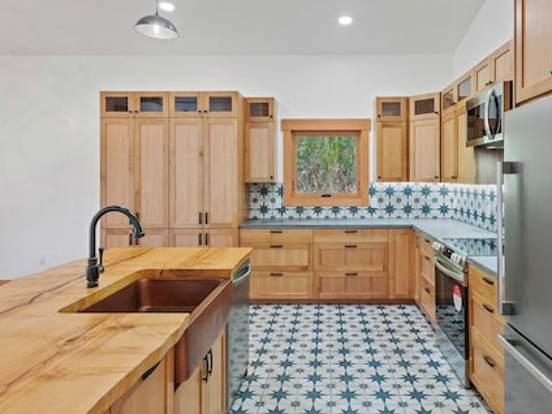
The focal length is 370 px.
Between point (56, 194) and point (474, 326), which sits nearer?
point (474, 326)

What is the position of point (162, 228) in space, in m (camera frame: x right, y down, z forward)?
(-1.22, 0.22, 4.31)

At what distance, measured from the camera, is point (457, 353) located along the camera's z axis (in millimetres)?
2566

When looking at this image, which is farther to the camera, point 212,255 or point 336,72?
point 336,72

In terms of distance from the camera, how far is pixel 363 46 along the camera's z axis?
14.0 feet

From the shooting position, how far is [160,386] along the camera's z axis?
1322 millimetres

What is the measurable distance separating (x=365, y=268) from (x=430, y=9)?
2.81 meters

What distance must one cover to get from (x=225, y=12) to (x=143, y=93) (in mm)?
1283

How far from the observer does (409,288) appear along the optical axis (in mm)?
4016

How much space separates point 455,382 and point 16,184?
5.42m

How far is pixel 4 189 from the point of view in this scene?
5.19 metres

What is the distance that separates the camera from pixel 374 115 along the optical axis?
447 centimetres

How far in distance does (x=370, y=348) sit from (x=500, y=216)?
6.19 ft

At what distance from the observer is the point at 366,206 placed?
182 inches

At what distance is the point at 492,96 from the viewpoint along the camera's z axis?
2.39 meters

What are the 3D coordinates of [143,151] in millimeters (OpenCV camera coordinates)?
(-1437, -628, 4322)

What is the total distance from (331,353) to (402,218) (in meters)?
2.16

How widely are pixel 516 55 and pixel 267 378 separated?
2.54 m

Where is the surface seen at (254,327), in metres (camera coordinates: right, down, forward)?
(-0.18, 1.13, 3.69)

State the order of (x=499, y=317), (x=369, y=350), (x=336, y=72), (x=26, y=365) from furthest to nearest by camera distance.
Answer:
1. (x=336, y=72)
2. (x=369, y=350)
3. (x=499, y=317)
4. (x=26, y=365)

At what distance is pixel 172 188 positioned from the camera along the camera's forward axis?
4290mm

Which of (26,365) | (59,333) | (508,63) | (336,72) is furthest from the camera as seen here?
(336,72)

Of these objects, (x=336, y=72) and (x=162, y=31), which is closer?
(x=162, y=31)
